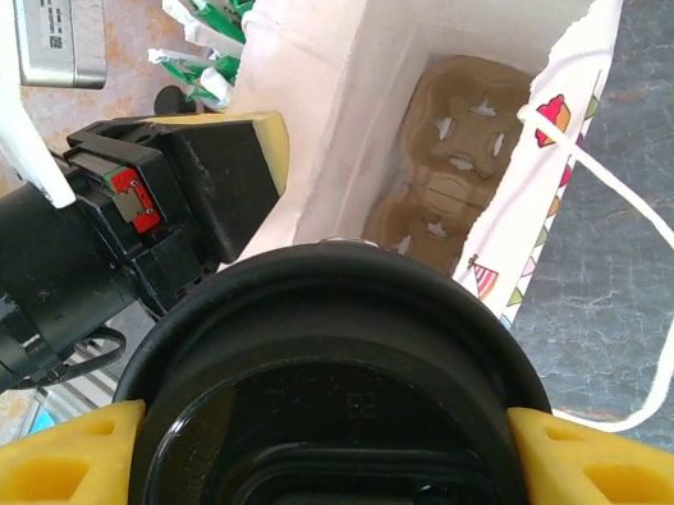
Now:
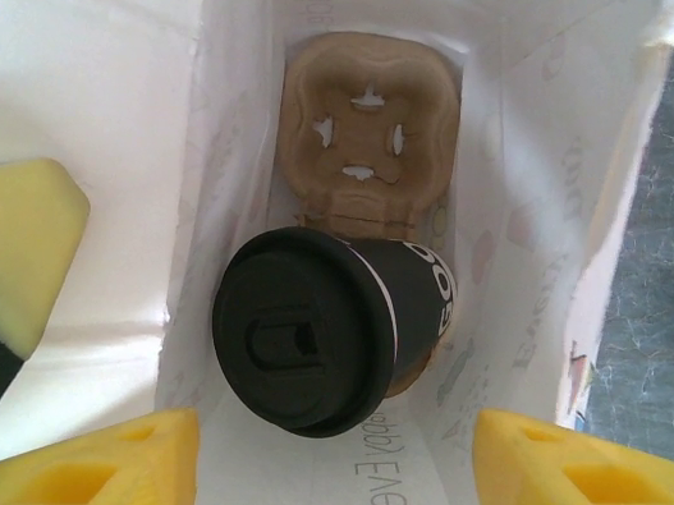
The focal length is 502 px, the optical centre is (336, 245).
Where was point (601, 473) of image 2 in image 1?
on the gripper
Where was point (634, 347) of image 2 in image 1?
out of view
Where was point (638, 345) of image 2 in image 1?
out of view
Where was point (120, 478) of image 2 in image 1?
on the gripper
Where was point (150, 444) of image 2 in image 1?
on the gripper
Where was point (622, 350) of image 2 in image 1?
out of view
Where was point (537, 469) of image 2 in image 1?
on the gripper
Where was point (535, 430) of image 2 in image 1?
on the gripper
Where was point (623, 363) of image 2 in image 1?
out of view
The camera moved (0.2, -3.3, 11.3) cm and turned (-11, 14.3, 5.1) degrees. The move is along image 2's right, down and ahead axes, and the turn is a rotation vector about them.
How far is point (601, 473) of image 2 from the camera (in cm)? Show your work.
Match in image 1: it moves with the camera, so can't triangulate
Depth ≈ 7.1 cm
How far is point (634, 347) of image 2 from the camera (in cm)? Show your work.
Match in image 1: out of view, so can't triangulate
Depth ≈ 31.4 cm
